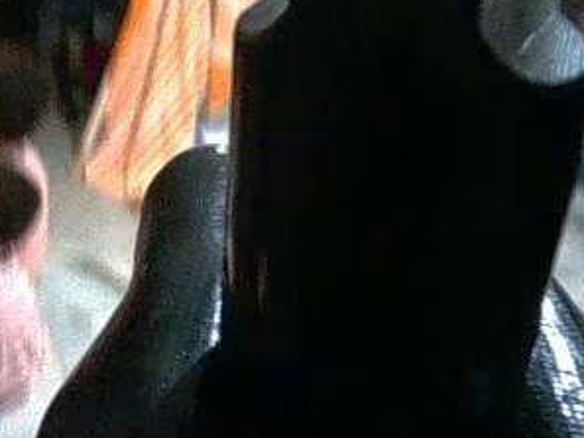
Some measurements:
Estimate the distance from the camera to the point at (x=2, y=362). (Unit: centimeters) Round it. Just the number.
130
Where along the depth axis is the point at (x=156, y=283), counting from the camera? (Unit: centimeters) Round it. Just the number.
7
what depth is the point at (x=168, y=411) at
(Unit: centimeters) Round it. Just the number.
6
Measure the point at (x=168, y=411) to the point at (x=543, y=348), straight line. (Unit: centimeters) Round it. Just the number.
3
